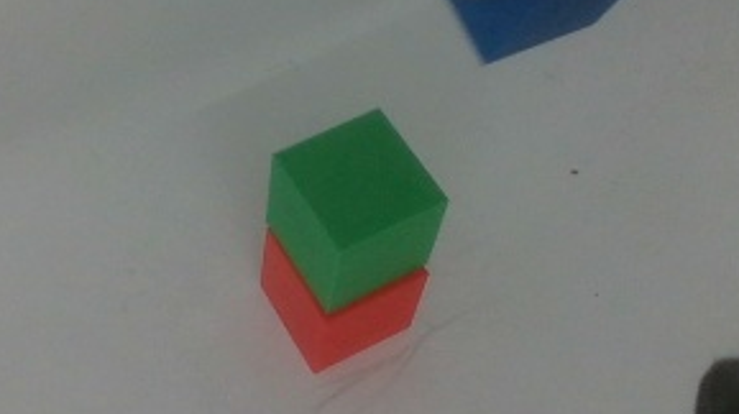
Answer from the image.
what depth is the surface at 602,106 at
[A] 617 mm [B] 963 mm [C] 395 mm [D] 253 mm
A
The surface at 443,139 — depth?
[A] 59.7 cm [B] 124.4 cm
A
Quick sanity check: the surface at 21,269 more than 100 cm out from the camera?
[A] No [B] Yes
A
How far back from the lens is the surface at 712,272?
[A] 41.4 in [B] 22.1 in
B
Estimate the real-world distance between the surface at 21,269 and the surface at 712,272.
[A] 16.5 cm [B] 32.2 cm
B
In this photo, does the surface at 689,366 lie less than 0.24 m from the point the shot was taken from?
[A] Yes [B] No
B
